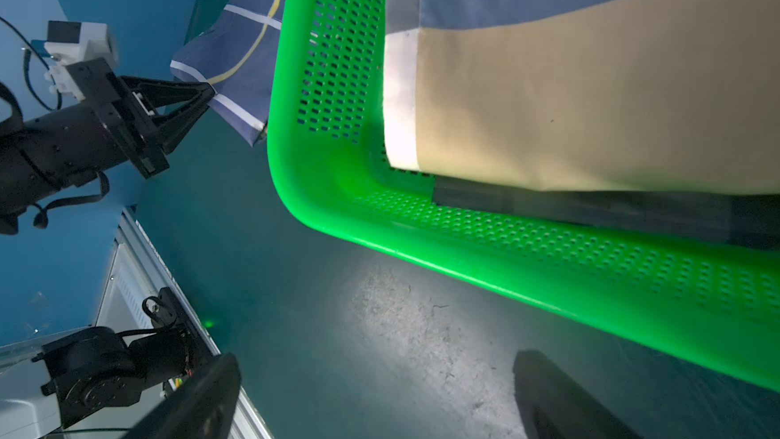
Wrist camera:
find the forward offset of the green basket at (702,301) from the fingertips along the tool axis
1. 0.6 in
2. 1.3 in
2.
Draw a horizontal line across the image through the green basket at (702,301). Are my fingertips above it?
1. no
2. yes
1.
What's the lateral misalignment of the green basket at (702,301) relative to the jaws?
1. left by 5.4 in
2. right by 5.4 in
2.
